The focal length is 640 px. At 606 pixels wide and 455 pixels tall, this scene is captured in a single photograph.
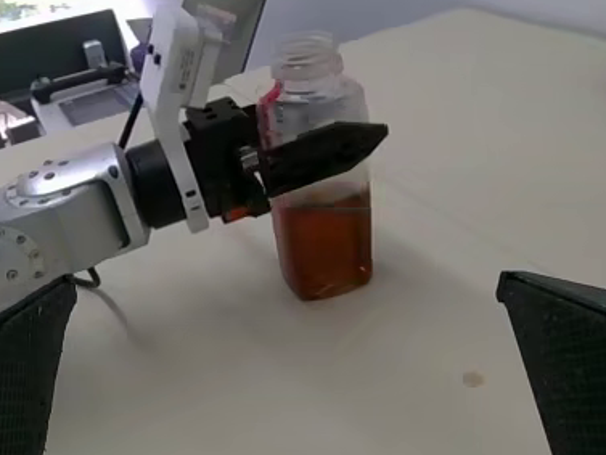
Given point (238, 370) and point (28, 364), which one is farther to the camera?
point (238, 370)

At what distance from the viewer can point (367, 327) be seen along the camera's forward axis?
37.5 cm

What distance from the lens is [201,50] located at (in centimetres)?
29.5

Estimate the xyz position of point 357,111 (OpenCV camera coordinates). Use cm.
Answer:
(2.7, -5.9, 33.2)

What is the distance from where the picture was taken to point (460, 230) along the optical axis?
448 millimetres

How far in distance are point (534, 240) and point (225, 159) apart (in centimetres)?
21.9

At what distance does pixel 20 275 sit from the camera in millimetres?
298

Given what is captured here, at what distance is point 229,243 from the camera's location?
17.96 inches

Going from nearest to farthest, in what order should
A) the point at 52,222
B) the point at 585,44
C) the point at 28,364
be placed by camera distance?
the point at 28,364, the point at 52,222, the point at 585,44

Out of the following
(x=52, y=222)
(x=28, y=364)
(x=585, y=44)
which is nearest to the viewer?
(x=28, y=364)

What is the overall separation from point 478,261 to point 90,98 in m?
0.82

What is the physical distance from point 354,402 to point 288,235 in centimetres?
9.9

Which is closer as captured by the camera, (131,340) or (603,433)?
(603,433)

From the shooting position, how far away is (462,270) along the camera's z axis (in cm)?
41.2

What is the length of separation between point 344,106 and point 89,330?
8.11 inches

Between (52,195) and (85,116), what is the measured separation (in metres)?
0.74

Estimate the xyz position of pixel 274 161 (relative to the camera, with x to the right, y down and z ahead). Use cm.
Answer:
(-1.5, -3.4, 32.7)

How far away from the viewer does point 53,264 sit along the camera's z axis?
307mm

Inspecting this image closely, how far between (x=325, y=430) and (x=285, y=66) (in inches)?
7.26

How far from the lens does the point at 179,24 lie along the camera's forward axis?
0.28 m

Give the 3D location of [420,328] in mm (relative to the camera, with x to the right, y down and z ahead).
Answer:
(66, 58, 370)

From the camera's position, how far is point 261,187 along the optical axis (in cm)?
33.6

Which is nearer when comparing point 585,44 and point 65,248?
point 65,248
